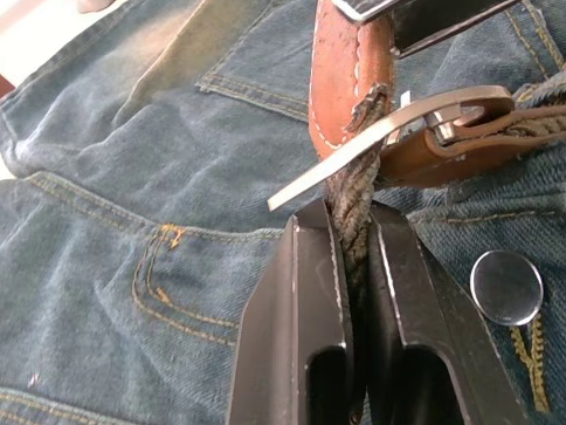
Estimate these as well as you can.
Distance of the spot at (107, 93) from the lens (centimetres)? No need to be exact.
The camera is 32 centimetres from the spot at (107, 93).
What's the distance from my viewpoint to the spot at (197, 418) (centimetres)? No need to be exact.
Approximately 15 centimetres.
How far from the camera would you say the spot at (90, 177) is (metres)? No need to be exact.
About 0.26 metres.
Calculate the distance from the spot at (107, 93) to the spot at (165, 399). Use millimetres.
Somewhere around 233 millimetres.
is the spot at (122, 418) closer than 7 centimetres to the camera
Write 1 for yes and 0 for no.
0
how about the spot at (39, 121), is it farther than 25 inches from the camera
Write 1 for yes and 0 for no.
0
